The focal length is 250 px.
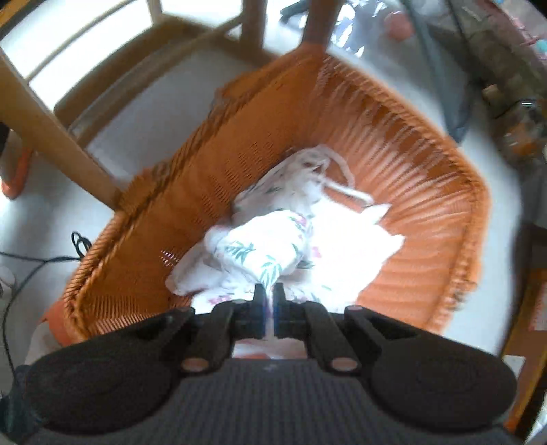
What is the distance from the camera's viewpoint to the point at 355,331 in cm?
7.3

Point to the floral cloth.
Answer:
(259, 249)

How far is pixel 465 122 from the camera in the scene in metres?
0.434

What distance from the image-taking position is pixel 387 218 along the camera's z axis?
0.366 m

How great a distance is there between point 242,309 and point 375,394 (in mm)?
62

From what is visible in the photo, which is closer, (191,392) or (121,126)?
(191,392)

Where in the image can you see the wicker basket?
(427,205)

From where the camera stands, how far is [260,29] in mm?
347

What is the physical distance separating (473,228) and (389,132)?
0.153m

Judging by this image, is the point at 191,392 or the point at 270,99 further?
the point at 270,99

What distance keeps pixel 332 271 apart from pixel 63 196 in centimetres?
47.1

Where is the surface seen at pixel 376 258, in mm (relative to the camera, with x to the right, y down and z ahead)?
(156, 43, 344)

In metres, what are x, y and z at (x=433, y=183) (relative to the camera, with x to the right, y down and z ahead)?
(0.213, -0.059, 0.275)

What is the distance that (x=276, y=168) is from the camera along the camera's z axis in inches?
13.92

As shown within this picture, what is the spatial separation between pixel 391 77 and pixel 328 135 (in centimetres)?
32.3

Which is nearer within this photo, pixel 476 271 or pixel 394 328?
pixel 394 328

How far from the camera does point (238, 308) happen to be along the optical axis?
94mm

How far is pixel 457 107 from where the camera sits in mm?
453

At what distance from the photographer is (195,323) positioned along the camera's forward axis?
3.14 inches
